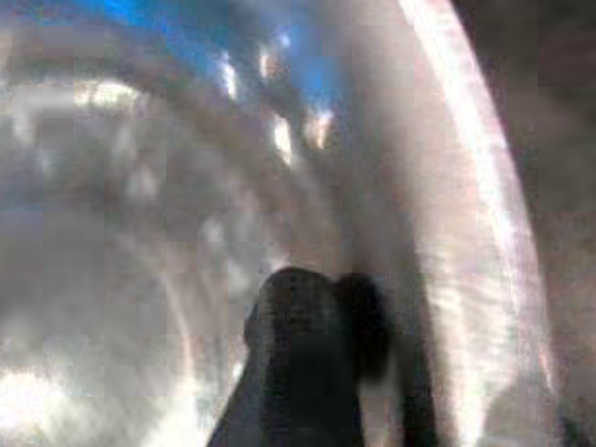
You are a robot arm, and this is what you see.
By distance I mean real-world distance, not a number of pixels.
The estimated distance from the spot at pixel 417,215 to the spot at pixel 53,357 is 8 centimetres.
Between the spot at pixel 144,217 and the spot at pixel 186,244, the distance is 1 centimetre.
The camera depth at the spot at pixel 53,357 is 12 centimetres.
